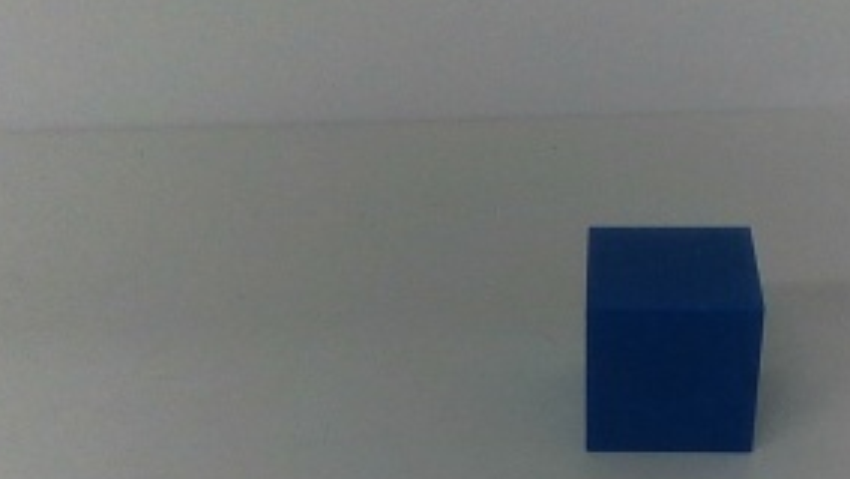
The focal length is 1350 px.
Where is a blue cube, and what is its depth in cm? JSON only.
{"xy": [674, 300], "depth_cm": 36.8}
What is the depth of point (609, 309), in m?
0.367
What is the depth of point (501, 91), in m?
0.601
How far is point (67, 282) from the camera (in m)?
0.491
